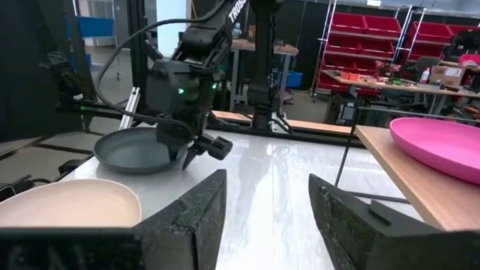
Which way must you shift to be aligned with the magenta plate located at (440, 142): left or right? To reach the magenta plate located at (440, 142), the hand has to go right.
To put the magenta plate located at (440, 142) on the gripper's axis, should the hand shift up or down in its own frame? To aim directly at the magenta plate located at (440, 142), the end effector must shift, in its own frame, down.
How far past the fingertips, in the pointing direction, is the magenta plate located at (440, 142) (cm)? Depth-wise, along the approach, the magenta plate located at (440, 142) lies in front of the fingers by 26.3 centimeters.
